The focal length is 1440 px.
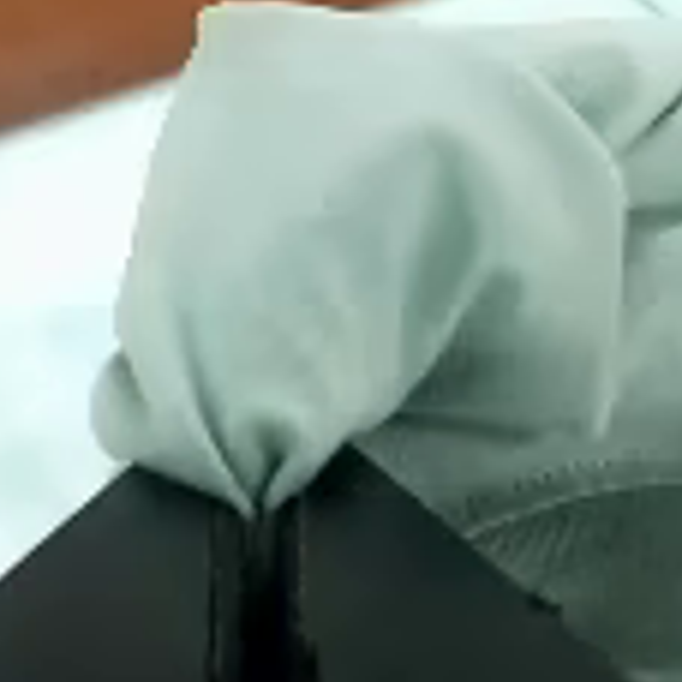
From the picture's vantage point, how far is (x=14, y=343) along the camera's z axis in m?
0.80

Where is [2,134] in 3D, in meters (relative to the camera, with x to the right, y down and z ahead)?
(-0.215, -0.131, 0.900)

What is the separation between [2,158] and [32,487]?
23.8cm

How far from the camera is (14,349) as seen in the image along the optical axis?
800mm

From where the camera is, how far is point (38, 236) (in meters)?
0.85

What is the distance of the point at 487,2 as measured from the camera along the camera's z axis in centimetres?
105.9

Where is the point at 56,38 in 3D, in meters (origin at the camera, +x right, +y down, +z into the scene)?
(-0.194, -0.206, 0.964)

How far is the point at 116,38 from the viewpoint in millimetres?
973

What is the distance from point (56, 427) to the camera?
0.78 meters

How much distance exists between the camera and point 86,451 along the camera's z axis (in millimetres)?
772

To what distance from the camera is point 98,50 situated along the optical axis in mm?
962

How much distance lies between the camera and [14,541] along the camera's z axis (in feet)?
2.40

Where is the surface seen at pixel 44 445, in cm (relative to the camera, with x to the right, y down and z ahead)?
(-15.8, 5.6, 76.8)
